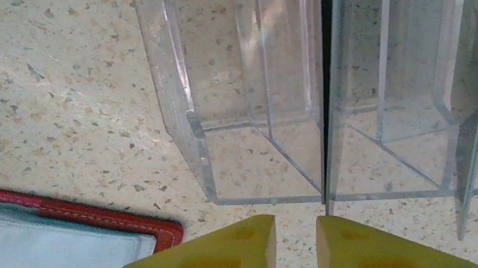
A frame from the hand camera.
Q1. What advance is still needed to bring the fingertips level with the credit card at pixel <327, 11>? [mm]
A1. 66 millimeters

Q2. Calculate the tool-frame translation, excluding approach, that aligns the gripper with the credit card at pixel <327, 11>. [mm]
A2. right: 11 millimeters / up: 38 millimeters

